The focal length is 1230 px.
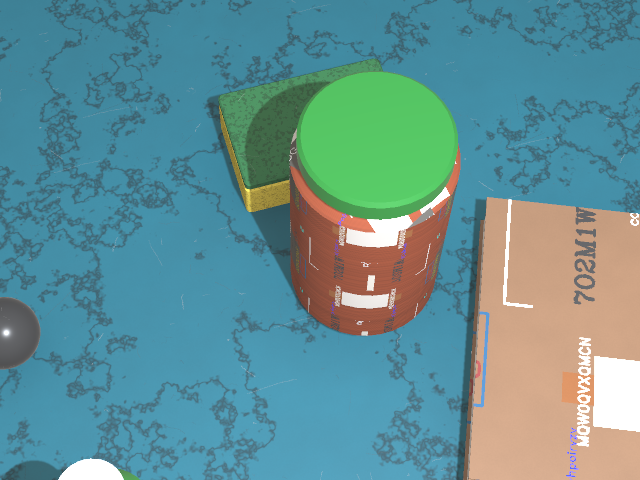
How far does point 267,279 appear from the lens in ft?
2.36

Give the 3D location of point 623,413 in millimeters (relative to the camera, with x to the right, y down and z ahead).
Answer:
(161, 92, 654)

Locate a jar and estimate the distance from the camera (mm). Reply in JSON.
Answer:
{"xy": [370, 200], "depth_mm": 571}

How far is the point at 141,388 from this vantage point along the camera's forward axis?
68.6cm

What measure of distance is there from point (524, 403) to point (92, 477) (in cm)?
24.4

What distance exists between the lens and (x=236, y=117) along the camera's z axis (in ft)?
2.39

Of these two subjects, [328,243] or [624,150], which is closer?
[328,243]

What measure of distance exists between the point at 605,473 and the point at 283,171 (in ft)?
0.80

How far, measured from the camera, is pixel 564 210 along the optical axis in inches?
27.95

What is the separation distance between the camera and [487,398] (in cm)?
65.6

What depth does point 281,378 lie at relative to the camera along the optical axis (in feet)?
2.27

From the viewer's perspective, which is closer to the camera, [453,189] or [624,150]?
[453,189]

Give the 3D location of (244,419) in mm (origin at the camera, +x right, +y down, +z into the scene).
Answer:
(-42, 99, 679)

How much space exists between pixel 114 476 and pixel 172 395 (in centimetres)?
16.2

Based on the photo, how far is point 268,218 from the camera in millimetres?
737

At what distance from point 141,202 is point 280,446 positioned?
174 mm

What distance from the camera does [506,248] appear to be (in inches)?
27.48

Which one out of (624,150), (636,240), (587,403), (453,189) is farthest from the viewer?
(624,150)
